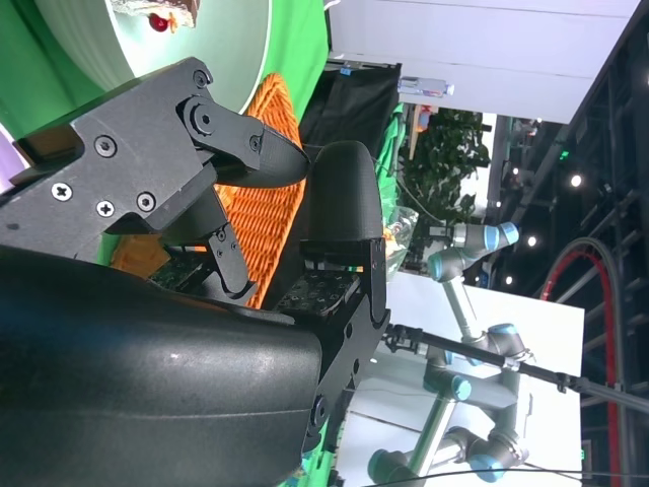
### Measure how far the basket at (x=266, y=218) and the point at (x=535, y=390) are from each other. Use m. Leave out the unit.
1.77

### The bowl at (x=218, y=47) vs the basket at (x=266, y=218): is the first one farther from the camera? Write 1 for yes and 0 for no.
0

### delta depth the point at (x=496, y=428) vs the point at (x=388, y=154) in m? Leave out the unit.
0.40

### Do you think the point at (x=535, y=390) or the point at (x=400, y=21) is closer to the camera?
point at (x=535, y=390)

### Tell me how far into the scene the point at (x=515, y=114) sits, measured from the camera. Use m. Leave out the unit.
2.92

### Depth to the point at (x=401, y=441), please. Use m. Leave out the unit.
1.82

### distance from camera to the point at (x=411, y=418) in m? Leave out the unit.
1.86

